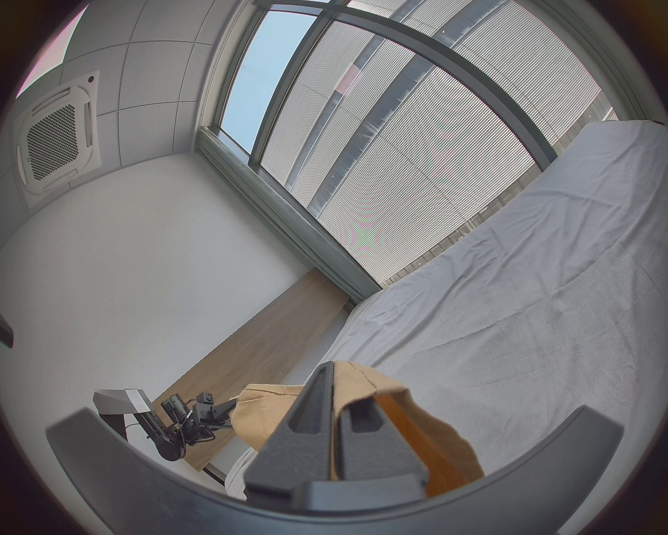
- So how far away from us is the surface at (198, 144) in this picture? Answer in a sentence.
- From the viewpoint of this photo, the surface at (198, 144) is 151.4 centimeters away.
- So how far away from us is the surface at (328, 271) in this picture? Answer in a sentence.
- From the viewpoint of this photo, the surface at (328, 271) is 142.9 centimeters away.
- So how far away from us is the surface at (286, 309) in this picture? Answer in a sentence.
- From the viewpoint of this photo, the surface at (286, 309) is 117.6 centimeters away.
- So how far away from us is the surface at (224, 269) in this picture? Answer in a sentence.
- From the viewpoint of this photo, the surface at (224, 269) is 115.7 centimeters away.
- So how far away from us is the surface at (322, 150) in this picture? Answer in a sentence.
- From the viewpoint of this photo, the surface at (322, 150) is 117.5 centimeters away.
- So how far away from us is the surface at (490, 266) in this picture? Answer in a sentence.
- From the viewpoint of this photo, the surface at (490, 266) is 47.1 centimeters away.
